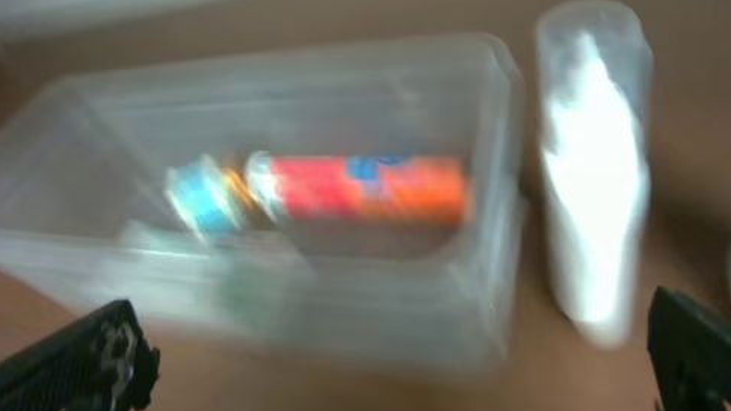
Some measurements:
[request] Give me the fingertip distance to the container near 52,207.
[reply] 0.329 m
[request] how far left-right is the white bottle near 612,209 relative to the hand
[reply] 0.079 m right
[request] Teleop check — nudging the hand 0.03 m forward, would it still be short of the white bottle near 612,209?
[reply] yes
